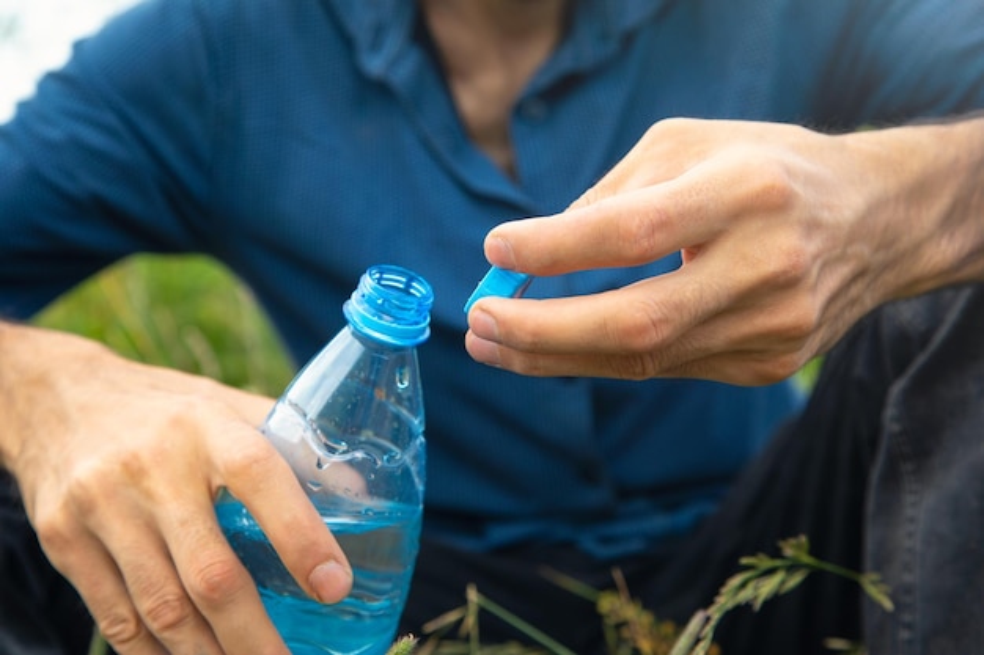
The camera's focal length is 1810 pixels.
width of the bottle neck at pixel column 390, row 307 in scene (cm) = 2.8
the bottle neck at pixel column 390, row 307 depth value (cm) = 61.5
viewer distance to the blue bottle cap at pixel column 499, row 285 (cm) = 60.4
